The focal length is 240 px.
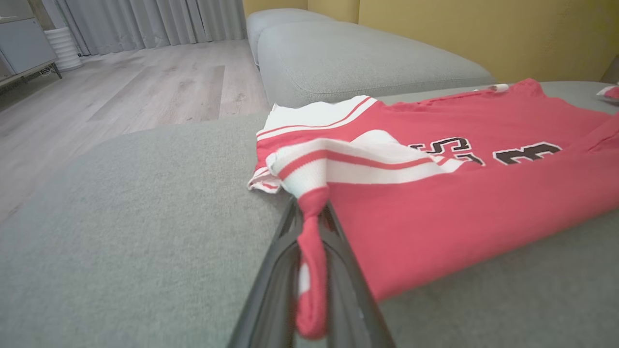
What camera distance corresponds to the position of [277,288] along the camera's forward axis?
0.208 ft

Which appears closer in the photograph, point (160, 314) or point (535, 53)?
point (160, 314)

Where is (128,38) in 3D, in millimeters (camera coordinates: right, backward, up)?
(-2184, -2750, 1765)

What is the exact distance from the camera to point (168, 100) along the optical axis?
142.3 cm

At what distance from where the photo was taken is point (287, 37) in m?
0.907

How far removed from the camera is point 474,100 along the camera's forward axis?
310mm

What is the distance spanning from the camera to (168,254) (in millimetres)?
158

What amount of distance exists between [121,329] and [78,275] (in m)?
0.061

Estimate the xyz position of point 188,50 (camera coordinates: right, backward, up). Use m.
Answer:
(-1.352, -2.603, 1.506)

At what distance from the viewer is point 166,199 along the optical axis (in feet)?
0.661

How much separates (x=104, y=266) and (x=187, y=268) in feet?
0.202

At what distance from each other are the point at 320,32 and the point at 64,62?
2.703m

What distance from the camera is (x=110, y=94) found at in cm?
155.0

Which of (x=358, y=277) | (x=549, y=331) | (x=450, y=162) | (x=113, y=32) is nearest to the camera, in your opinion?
(x=358, y=277)

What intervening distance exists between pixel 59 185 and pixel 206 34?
346.8cm

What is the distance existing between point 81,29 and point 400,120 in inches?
156.14

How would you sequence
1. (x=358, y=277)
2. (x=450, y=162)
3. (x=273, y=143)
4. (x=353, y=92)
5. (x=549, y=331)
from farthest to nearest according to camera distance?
(x=353, y=92) → (x=273, y=143) → (x=450, y=162) → (x=549, y=331) → (x=358, y=277)

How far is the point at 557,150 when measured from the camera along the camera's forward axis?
0.659 feet

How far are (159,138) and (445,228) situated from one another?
1.091 ft

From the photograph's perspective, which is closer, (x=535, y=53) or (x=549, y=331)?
(x=549, y=331)

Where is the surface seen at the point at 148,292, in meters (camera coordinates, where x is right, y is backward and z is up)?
(-0.097, -0.139, -0.066)

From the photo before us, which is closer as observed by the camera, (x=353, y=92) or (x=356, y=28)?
(x=353, y=92)

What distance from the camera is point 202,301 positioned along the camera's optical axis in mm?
134
